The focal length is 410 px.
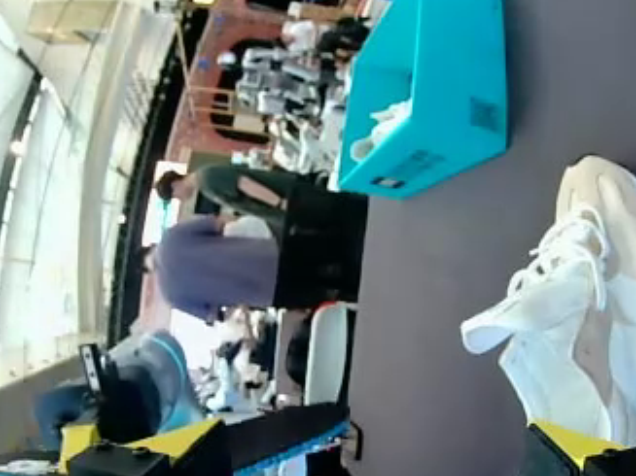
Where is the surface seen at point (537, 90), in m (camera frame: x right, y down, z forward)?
(0.262, -0.190, 0.430)

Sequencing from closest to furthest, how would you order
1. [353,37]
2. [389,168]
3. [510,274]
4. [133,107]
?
[510,274]
[389,168]
[353,37]
[133,107]

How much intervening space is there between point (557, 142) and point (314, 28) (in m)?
4.802

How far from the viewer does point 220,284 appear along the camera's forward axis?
2.142 metres

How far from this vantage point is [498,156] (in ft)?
1.646

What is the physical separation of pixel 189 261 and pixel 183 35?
6227 mm

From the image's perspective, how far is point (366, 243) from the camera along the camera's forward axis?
3.358 feet

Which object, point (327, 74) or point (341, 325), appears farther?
point (327, 74)

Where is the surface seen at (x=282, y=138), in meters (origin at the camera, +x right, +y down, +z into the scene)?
(-0.519, -1.415, 5.733)

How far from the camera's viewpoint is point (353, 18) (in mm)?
4871

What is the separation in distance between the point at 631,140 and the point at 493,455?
1.246 feet

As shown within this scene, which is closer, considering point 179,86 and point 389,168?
point 389,168

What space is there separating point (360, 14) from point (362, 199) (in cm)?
464.2

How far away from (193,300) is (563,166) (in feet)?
6.801

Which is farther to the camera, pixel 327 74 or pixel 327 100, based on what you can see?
pixel 327 100

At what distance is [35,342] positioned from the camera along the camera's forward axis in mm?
5344

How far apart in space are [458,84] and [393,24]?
0.290 meters

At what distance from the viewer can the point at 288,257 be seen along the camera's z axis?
6.683ft

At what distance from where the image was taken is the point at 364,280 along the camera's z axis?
3.257ft

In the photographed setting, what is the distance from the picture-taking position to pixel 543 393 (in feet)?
0.846

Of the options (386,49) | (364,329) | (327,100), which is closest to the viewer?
(386,49)

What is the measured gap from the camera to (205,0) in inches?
216.08

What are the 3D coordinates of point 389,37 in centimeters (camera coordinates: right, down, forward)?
(12.7, -39.3, 72.3)
